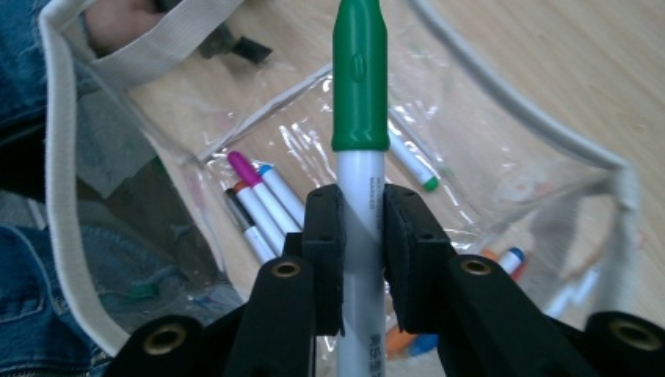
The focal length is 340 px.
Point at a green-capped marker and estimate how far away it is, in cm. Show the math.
Pixel: (359, 87)
Endpoints: (333, 76), (386, 76)
Apparent size = 386 - 333 = 53 px
Actual size: about 1.7 cm
Distance = focal length * actual size / apparent size = 340 * 1.7 / 53 = 10.9 cm
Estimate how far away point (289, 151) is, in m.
0.351
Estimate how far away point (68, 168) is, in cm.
14.2
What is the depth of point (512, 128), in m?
0.345
